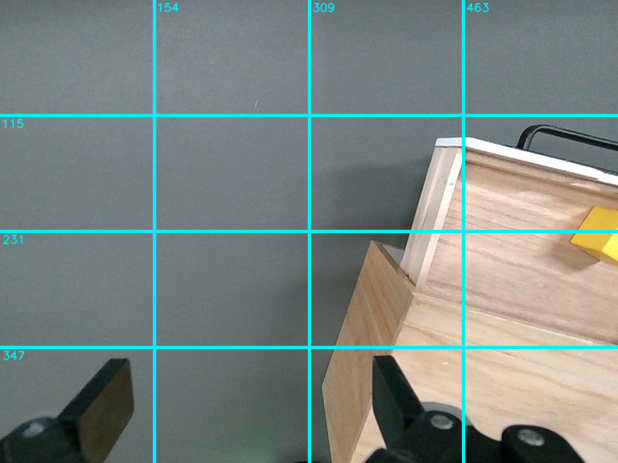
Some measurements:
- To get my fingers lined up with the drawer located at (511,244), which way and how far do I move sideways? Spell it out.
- right by twenty-eight centimetres
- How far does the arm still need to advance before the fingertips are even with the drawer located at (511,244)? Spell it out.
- thirty-two centimetres
